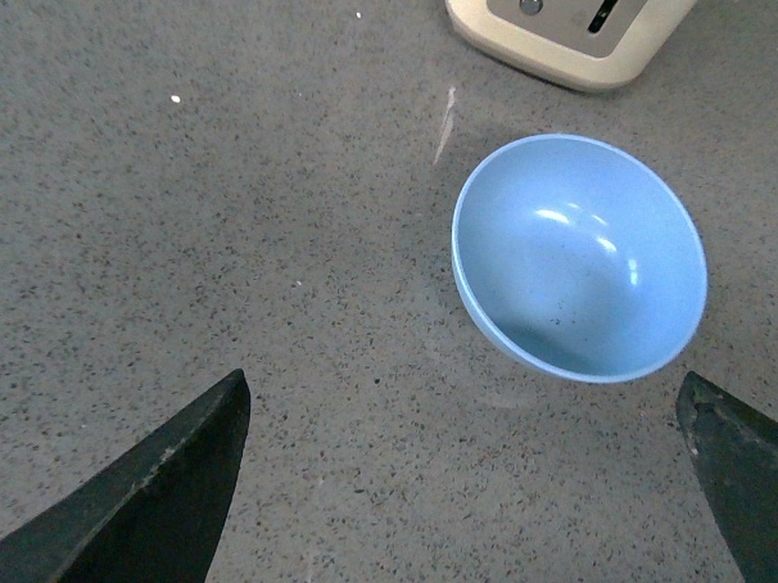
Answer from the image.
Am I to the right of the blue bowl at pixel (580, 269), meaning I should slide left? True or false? False.
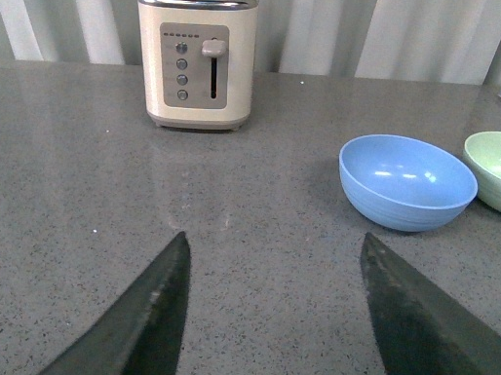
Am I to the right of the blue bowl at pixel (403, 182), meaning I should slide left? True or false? False.
